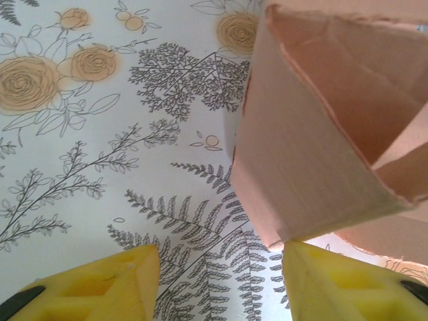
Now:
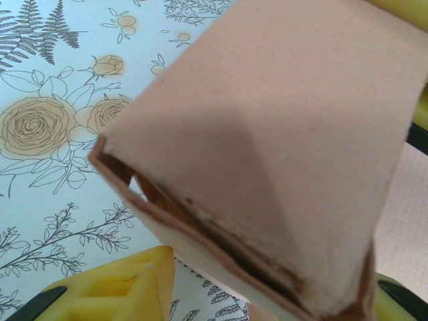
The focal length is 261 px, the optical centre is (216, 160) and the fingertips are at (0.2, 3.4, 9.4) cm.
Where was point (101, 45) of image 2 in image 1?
[59, 0]
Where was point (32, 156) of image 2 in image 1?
[30, 109]
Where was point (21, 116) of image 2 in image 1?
[7, 77]
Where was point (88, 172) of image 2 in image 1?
[85, 114]
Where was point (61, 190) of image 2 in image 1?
[66, 132]
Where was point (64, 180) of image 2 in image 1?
[66, 124]
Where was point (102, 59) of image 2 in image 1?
[66, 14]
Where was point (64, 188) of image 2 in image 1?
[68, 131]
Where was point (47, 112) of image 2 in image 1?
[30, 69]
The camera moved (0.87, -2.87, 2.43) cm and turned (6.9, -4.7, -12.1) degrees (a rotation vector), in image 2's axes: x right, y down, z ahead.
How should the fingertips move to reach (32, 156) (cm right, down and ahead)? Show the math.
Same point in image 1: (30, 109)
Lens distortion: small
Corrected for the turn = (30, 109) rotated by (-6.9, 4.7, 12.1) degrees = (75, 110)
Parallax in y = 110 - 156 = -46 px
Pixels from centre = 110 - 160 = -50 px
Depth = (focal length · move down - pixels from centre · move ahead) / parallax = (261 · (-2.87) - (-50) · 2.43) / (-46) = (-749.07 - (-121.5)) / (-46) = -627.57 / (-46) = 13.6 cm
Right of the camera = (x - centre x) · depth / focal length = (32 - 216) · 13.6 / 261 = -9.6 cm
Down from the camera = (y - centre y) · depth / focal length = (156 - 160) · 13.6 / 261 = -0.2 cm
From the fingertips = (right, down, depth) - fingertips = (-9.6, -0.2, 13.6) - (0.2, 3.4, 9.4) = (-9.8, -3.6, 4.2) cm
Between the fingers? no
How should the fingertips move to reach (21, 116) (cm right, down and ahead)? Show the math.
Same point in image 1: (7, 77)
Lens distortion: small
Corrected for the turn = (7, 77) rotated by (-6.9, 4.7, 12.1) degrees = (63, 78)
Parallax in x = 63 - 21 = 42 px
Pixels from centre = 63 - 216 = -153 px
Depth = (focal length · move right - pixels from centre · move ahead) / parallax = (261 · 0.87 - (-153) · 2.43) / 42 = (227.07 - (-371.79)) / 42 = 598.86 / 42 = 14.3 cm
Right of the camera = (x - centre x) · depth / focal length = (21 - 216) · 14.3 / 261 = -10.7 cm
Down from the camera = (y - centre y) · depth / focal length = (116 - 160) · 14.3 / 261 = -2.4 cm
From the fingertips = (right, down, depth) - fingertips = (-10.7, -2.4, 14.3) - (0.2, 3.4, 9.4) = (-10.9, -5.8, 4.9) cm
Between the fingers? no
